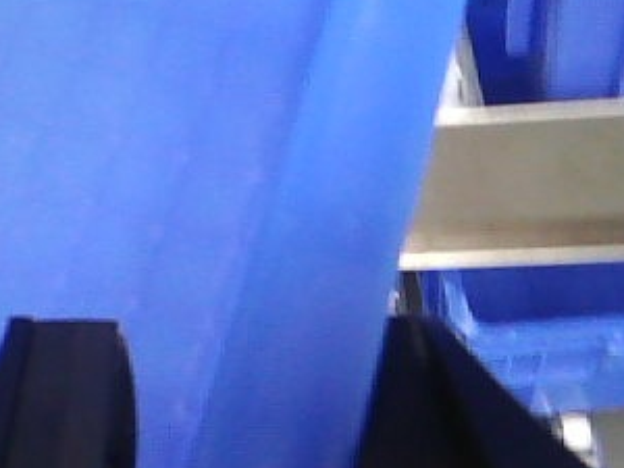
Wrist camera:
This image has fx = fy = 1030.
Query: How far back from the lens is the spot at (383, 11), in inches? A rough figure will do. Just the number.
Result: 5
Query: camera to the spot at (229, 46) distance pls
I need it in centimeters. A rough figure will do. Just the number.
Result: 28
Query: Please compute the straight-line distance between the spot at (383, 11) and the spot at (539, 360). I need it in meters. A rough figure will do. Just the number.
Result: 0.77
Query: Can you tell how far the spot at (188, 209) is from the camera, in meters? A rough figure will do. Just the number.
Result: 0.27
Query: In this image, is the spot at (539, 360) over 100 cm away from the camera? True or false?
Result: False
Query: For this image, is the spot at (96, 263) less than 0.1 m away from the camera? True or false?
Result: False
